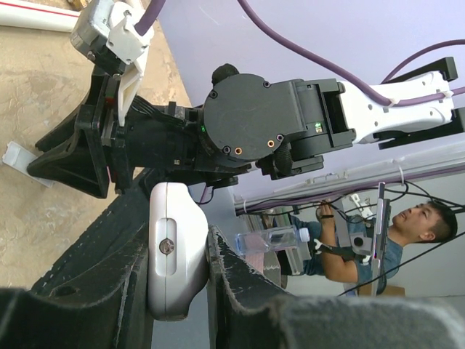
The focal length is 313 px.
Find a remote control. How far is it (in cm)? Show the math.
Pixel: (176, 251)
Opposite edges: (178, 183), (178, 319)
Size in the image = 319 - 183 = 136 px
Real size ≈ 5.0 cm
Depth = focal length · real size / size in the image = 313 · 5.0 / 136 = 11.5 cm
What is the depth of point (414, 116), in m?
0.335
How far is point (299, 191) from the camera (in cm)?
83.0
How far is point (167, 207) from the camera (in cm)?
12.0
